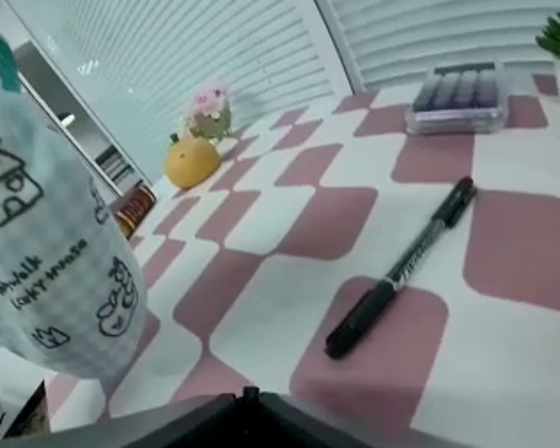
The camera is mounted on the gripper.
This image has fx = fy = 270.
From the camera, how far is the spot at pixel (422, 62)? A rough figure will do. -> approx. 36cm
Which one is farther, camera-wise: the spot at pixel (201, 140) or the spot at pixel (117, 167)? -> the spot at pixel (117, 167)
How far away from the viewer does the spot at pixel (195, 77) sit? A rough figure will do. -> approx. 61cm
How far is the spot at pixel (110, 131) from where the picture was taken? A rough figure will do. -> approx. 105cm
